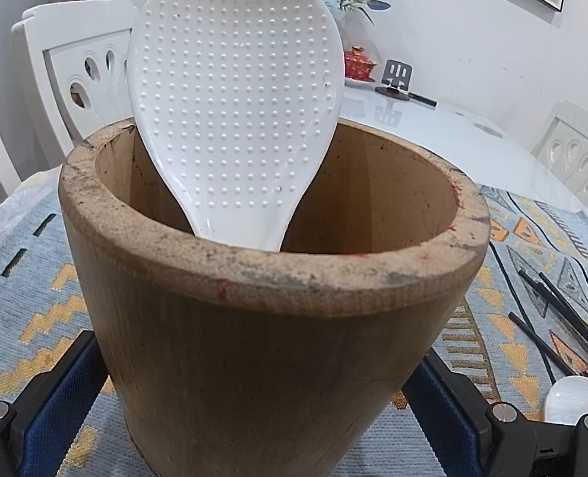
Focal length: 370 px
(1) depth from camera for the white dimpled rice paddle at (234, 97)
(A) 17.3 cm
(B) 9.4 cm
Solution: B
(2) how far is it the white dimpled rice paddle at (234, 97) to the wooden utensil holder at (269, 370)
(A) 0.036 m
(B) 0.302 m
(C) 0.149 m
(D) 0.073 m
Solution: D
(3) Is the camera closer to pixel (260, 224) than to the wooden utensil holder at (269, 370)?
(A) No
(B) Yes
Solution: A
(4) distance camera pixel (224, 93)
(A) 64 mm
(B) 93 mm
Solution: B
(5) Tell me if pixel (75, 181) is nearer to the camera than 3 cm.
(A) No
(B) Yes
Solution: A
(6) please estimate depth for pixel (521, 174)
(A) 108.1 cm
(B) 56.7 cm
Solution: B
